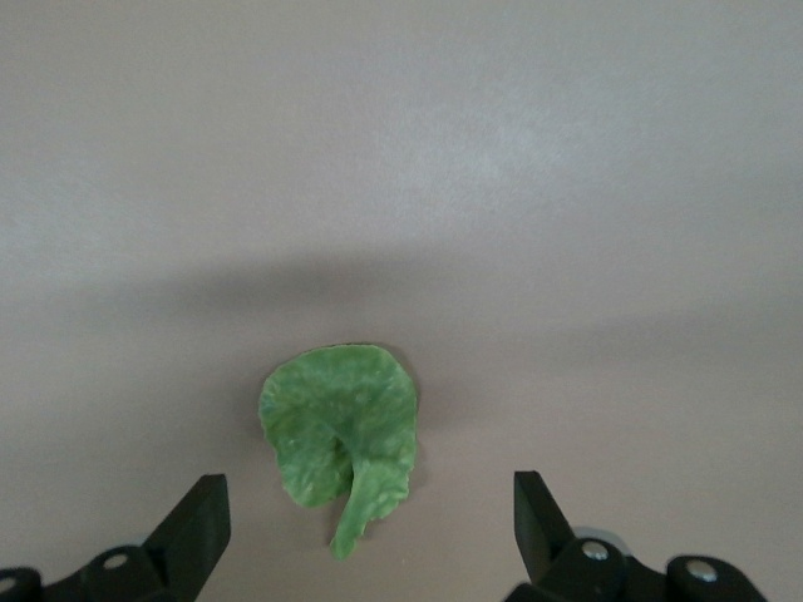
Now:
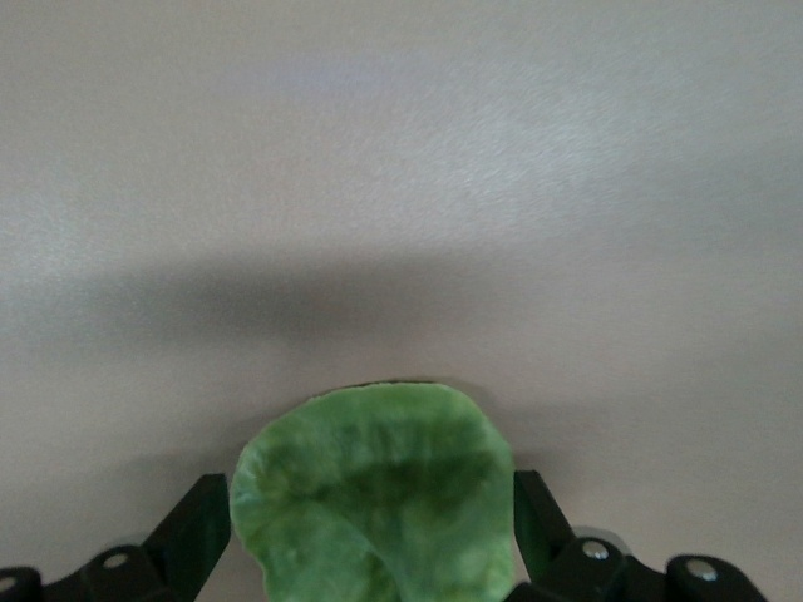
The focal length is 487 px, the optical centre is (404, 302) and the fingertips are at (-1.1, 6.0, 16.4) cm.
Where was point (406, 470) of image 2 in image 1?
[355, 392]
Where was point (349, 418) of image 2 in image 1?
[324, 364]
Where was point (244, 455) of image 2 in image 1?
[266, 383]
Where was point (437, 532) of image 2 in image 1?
[371, 425]
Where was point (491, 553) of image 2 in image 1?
[403, 440]
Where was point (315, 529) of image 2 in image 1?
[305, 426]
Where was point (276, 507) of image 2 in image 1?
[284, 411]
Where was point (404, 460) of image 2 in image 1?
[354, 387]
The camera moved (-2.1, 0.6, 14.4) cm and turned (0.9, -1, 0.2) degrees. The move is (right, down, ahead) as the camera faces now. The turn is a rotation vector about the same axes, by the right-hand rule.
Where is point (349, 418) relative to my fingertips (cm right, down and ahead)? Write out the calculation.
Same point in image 1: (324, 364)
Lens distortion: small
Without the rotation = (324, 364) rotated by (-0.9, 1, -0.2) degrees = (333, 372)
Disparity in y = 372 - 418 = -46 px
Pixels from centre = 372 - 302 = 70 px
Depth = (focal length * move down - pixels from centre * move ahead) / disparity = (487 * 0.6 - 70 * 14.4) / (-46) = (292.2 - 1008) / (-46) = -715.8 / (-46) = 15.6 cm
Right of the camera = (x - centre x) * depth / focal length = (349 - 404) * 15.6 / 487 = -1.8 cm
Down from the camera = (y - centre y) * depth / focal length = (418 - 302) * 15.6 / 487 = 3.7 cm
From the fingertips = (right, down, depth) - fingertips = (-1.8, 3.7, 15.6) - (-1.1, 6.0, 16.4) = (-0.7, -2.3, -0.8) cm
Is that point where the fingertips would close? no
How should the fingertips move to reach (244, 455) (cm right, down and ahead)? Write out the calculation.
Same point in image 1: (266, 383)
Lens distortion: small
Without the rotation = (266, 383) rotated by (-0.9, 1, -0.2) degrees = (275, 391)
Disparity in y = 391 - 455 = -64 px
Pixels from centre = 391 - 302 = 89 px
Depth = (focal length * move down - pixels from centre * move ahead) / disparity = (487 * 0.6 - 89 * 14.4) / (-64) = (292.2 - 1281.6) / (-64) = -989.4 / (-64) = 15.5 cm
Right of the camera = (x - centre x) * depth / focal length = (244 - 404) * 15.5 / 487 = -5.1 cm
Down from the camera = (y - centre y) * depth / focal length = (455 - 302) * 15.5 / 487 = 4.9 cm
From the fingertips = (right, down, depth) - fingertips = (-5.1, 4.9, 15.5) - (-1.1, 6.0, 16.4) = (-4.0, -1.1, -0.9) cm
Is that point where the fingertips would close? maybe
